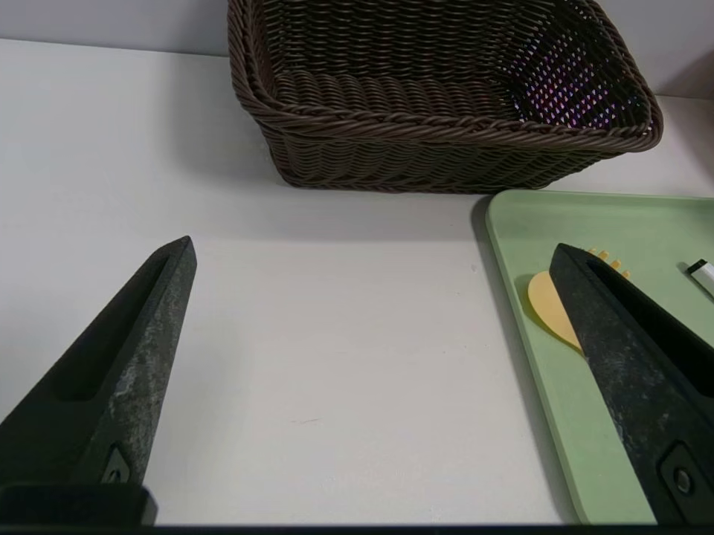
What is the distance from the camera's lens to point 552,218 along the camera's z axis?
40.4 cm

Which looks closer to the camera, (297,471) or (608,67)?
(297,471)

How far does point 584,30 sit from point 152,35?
37.0cm

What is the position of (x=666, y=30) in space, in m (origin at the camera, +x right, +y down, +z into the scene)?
(0.303, -0.233, 0.482)

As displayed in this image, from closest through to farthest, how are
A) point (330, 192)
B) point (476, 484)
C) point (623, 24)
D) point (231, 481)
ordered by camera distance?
point (231, 481)
point (476, 484)
point (330, 192)
point (623, 24)

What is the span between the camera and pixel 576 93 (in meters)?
0.41

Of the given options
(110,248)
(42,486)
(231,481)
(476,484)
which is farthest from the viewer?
(110,248)

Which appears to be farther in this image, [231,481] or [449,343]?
[449,343]

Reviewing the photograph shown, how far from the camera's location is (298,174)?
13.64 inches

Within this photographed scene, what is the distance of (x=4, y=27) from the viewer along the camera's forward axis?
39.2cm

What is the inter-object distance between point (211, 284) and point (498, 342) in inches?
7.75

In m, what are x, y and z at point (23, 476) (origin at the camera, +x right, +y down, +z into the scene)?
(-0.043, 0.027, 0.059)

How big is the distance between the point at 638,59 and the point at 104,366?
0.59m

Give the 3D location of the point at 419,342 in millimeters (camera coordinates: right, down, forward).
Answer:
(40, 49, 319)

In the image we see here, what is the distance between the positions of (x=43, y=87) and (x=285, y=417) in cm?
33.5

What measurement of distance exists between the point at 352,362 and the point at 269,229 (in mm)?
114

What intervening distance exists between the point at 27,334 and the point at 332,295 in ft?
0.61

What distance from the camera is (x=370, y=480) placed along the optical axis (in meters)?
0.27

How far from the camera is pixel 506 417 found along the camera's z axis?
0.30 metres

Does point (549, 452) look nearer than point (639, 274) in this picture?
Yes

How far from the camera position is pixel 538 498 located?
27.9 cm

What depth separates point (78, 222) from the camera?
0.32 m

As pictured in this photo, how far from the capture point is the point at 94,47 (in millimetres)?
416
